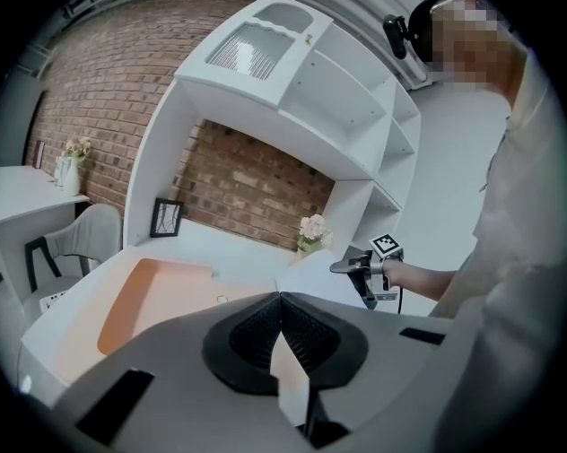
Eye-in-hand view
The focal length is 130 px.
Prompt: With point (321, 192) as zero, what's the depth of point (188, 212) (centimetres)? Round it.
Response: -17

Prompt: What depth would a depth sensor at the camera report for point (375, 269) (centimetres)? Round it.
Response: 28

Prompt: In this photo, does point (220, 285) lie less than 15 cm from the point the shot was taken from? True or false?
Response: false

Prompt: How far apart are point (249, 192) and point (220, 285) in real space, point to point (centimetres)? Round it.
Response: 43

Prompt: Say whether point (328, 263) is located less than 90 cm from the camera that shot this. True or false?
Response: true

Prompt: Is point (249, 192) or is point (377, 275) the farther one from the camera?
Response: point (249, 192)

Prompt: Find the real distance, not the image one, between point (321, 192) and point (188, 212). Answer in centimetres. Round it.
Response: 69

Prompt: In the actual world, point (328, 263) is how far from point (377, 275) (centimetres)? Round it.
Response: 14

